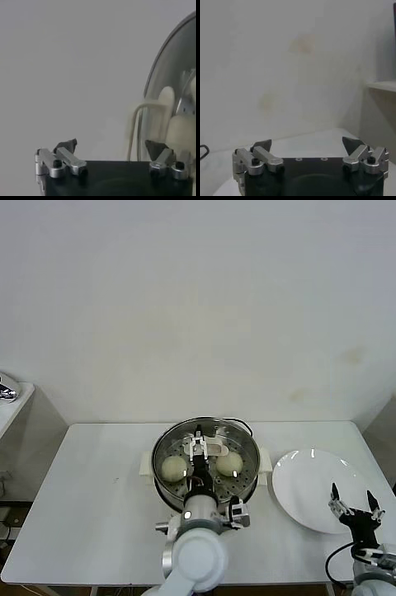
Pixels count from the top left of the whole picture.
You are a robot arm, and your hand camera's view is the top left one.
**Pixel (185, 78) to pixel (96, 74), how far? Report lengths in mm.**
around 268 mm

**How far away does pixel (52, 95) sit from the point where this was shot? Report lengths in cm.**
around 51.4 cm

